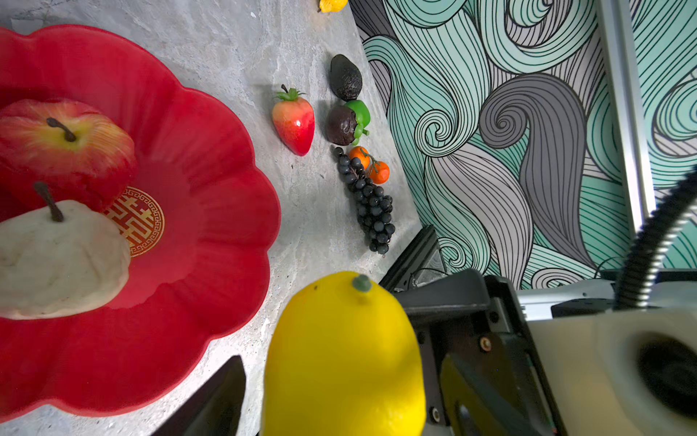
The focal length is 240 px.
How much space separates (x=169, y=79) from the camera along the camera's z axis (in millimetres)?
214

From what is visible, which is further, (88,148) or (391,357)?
(88,148)

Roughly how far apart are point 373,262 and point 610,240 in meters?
0.519

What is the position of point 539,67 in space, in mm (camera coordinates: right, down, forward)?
(394, -295, 489)

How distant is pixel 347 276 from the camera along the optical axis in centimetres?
9.2

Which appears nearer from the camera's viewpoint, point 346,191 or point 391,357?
point 391,357

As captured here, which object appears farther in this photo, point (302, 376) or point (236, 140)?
point (236, 140)

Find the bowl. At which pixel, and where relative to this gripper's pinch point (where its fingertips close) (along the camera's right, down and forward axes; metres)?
(211,211), offset (-0.142, -0.064, 0.169)

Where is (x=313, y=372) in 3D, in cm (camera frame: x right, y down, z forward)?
(-0.9, 4.3, 7.6)

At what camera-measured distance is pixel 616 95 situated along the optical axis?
428 millimetres

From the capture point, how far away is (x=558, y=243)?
0.574 m

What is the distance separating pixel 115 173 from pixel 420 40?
0.656 m

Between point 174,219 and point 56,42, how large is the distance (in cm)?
13.7

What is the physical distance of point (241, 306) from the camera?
0.765 ft

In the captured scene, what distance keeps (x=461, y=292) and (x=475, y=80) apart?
59.3 cm

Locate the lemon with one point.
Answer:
[343, 359]

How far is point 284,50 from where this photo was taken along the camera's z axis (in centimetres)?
39.3

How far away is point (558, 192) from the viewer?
54.1 cm

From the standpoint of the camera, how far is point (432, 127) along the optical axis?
2.082ft
